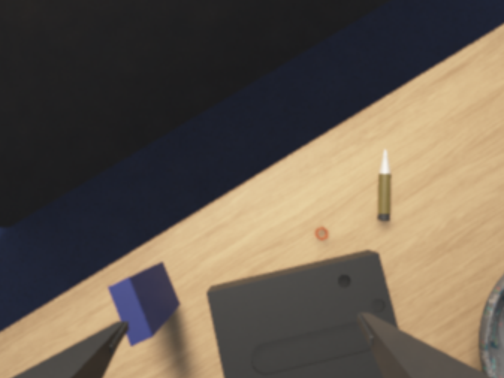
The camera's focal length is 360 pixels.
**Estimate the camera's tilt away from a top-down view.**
4 degrees

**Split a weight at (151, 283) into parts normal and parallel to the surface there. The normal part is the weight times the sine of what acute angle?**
0 degrees

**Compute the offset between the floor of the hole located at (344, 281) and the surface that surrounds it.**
1 cm

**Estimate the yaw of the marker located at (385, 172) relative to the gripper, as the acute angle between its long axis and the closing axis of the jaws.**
84 degrees

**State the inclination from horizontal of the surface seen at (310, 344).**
0 degrees

